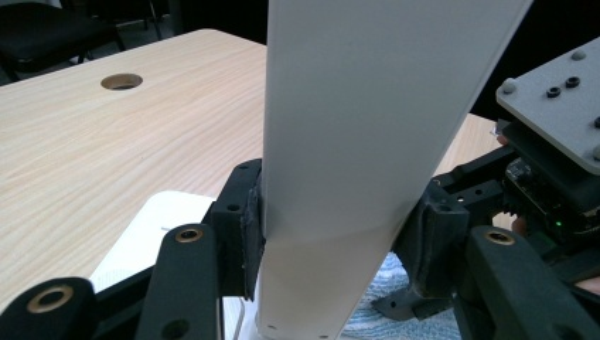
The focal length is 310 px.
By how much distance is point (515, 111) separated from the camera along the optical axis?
0.409 ft

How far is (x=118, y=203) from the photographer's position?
0.25 m

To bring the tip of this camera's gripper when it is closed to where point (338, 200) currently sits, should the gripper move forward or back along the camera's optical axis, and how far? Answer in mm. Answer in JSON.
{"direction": "back", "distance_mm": 33}

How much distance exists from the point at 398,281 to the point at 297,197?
0.14 meters

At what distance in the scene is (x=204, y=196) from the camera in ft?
0.86

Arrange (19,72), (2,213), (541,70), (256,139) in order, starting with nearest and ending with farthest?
(541,70), (2,213), (256,139), (19,72)

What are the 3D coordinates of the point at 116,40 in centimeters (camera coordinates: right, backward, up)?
(-68.3, -113.6, 48.5)

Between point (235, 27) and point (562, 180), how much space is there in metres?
1.42

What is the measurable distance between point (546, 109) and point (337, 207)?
0.321 feet

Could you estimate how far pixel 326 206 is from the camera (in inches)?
3.24

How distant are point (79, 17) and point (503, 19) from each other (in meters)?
1.42

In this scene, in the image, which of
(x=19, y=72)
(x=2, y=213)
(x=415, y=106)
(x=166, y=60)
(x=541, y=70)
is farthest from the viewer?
(x=19, y=72)

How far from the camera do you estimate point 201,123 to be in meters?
0.34

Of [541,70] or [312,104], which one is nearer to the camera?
[312,104]

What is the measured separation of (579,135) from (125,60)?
516 mm

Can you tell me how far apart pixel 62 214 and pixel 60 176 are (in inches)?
1.90

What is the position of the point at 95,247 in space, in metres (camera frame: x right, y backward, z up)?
(-0.145, -0.216, -0.054)

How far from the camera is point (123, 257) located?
213 millimetres

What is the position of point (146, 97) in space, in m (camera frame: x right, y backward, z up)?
(-0.189, -0.376, 0.090)

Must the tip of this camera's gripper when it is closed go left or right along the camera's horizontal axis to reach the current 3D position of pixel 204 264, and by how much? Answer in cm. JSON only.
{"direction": "left", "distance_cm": 2.8}

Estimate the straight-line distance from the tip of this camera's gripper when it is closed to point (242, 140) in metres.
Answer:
0.23

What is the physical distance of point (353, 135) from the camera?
0.222 ft

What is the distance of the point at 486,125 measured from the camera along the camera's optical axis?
0.41 m

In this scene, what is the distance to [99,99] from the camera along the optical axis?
1.186ft

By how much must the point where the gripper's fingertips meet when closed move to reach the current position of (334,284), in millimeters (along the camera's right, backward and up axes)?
(2, 7, -32)

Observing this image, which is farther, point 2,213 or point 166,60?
point 166,60
